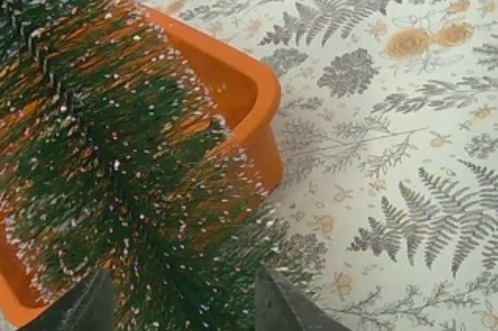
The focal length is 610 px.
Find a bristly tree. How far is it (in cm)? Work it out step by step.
Location: (96, 138)
Edges: (1, 207), (203, 89)
Apparent size = √((203 - 1)² + (207 - 89)²) = 234 px
Real size ≈ 9.6 cm
Distance from the camera = focal length · real size / apparent size = 610 · 9.6 / 234 = 25.0 cm
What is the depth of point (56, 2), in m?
0.231
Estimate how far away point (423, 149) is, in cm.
49.7
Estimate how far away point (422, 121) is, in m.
0.513
